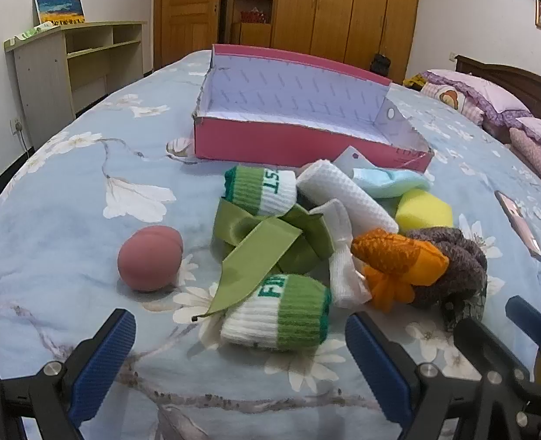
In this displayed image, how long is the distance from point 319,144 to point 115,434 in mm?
274

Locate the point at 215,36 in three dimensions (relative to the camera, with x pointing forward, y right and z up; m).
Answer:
(2.537, -0.564, 2.153)

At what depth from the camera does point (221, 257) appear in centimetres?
18.3

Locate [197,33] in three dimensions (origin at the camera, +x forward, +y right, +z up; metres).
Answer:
(2.527, -0.775, 2.237)

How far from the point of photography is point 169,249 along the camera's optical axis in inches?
6.07

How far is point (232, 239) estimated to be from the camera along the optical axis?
17.6 centimetres

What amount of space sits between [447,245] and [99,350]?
0.635 ft

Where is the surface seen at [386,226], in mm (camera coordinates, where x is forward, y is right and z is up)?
(180, 84, -4)

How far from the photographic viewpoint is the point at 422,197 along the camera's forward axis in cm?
23.4

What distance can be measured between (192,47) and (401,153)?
3299 mm

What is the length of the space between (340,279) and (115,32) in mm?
2249

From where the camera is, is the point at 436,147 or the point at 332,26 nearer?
the point at 436,147

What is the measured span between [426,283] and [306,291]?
0.235 ft

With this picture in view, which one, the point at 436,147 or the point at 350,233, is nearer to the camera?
the point at 350,233

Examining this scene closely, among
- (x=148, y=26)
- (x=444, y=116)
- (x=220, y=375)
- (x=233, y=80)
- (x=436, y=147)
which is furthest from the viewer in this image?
(x=148, y=26)

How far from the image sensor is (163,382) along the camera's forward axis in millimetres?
106

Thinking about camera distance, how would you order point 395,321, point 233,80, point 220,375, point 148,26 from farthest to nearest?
1. point 148,26
2. point 233,80
3. point 395,321
4. point 220,375

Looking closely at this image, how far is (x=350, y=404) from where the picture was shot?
0.113m

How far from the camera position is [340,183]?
17.6 cm

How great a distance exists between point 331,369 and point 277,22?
3015mm

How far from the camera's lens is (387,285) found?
16.0 cm

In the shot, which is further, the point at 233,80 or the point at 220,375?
the point at 233,80

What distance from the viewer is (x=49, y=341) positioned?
0.101m
